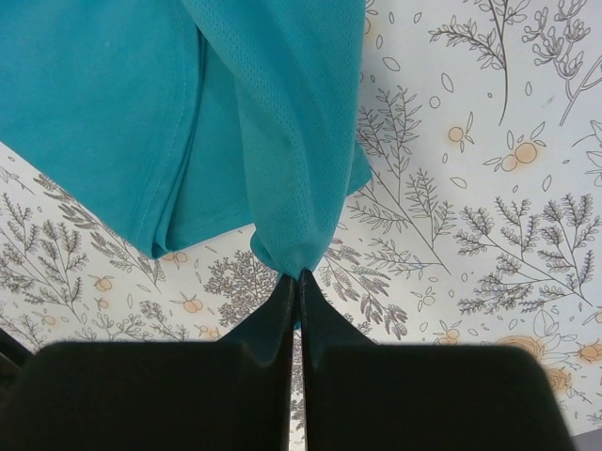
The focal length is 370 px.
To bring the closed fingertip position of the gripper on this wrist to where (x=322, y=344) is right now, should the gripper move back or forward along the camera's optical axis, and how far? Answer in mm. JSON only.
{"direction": "back", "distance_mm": 74}

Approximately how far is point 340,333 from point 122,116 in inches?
7.62

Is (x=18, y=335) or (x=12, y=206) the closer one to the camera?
(x=12, y=206)

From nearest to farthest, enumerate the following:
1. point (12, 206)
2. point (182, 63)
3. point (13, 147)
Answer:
point (182, 63) → point (13, 147) → point (12, 206)

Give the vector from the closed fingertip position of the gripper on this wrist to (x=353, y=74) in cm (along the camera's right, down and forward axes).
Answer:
(2.4, -8.6, 0.9)

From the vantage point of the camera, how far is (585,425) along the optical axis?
30.4cm

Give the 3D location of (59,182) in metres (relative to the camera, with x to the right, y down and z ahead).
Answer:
(-0.153, -0.030, 0.232)

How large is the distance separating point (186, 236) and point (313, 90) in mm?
139

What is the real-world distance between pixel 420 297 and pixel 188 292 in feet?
0.553

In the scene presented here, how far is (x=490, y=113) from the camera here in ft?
0.662

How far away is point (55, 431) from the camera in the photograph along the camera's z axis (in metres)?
0.029

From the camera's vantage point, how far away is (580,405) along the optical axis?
11.58 inches

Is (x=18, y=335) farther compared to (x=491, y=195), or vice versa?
(x=18, y=335)

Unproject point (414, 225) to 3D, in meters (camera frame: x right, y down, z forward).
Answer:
(0.072, -0.002, 0.236)

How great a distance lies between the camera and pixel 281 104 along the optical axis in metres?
0.147

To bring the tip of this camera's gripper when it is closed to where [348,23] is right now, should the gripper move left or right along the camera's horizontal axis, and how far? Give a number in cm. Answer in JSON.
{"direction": "right", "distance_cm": 2.2}

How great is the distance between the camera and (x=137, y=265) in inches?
10.50

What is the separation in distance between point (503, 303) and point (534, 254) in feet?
0.138

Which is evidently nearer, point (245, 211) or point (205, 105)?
point (205, 105)

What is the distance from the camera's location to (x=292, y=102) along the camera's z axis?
14.9 centimetres

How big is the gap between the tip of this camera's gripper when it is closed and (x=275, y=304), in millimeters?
46

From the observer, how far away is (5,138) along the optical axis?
220 millimetres

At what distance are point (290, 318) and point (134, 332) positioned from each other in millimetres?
249

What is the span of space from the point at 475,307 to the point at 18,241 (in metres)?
0.332

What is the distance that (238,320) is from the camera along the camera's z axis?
28.2cm

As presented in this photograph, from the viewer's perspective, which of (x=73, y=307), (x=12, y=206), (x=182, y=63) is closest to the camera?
(x=182, y=63)

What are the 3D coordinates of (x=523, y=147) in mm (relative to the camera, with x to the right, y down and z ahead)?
(127, -47, 209)
